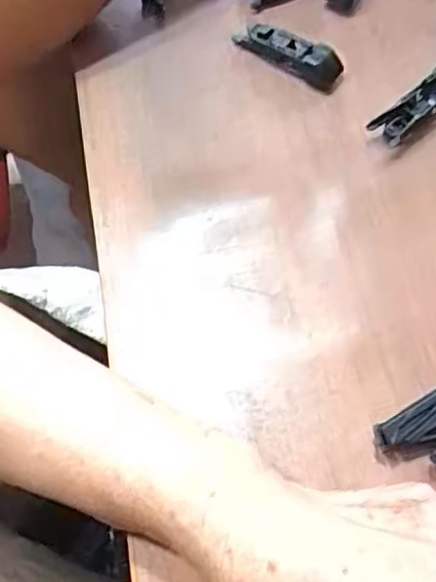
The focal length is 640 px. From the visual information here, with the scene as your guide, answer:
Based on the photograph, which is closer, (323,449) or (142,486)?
(142,486)

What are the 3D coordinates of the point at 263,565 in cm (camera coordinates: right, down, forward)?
(1.6, 9.5, 21.8)

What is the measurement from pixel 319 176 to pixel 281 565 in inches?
8.34

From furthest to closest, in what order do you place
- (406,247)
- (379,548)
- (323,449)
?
(406,247) → (323,449) → (379,548)

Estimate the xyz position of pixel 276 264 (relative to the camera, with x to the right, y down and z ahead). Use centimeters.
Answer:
(3.1, -1.4, 33.4)

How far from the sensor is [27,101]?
1.793ft

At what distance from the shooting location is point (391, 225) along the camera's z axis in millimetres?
340

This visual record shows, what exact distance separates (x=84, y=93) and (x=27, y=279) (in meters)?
0.120

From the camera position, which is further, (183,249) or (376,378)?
(183,249)

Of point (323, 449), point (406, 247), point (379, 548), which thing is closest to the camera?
point (379, 548)

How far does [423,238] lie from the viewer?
33.4 centimetres

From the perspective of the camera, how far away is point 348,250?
1.106 feet

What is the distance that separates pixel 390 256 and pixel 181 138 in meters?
0.135

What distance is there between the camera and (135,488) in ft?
0.768

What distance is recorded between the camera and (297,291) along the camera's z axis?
327 mm

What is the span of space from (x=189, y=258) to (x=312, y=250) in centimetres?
6.5

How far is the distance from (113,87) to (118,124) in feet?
0.088

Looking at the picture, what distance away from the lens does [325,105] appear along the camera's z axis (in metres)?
0.373

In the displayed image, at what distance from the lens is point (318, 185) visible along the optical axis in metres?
0.353

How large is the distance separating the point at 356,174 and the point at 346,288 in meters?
0.069

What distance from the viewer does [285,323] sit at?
31.9cm

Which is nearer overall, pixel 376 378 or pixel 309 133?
pixel 376 378

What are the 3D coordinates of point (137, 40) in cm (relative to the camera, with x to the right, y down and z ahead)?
(-4.9, -15.4, 40.6)
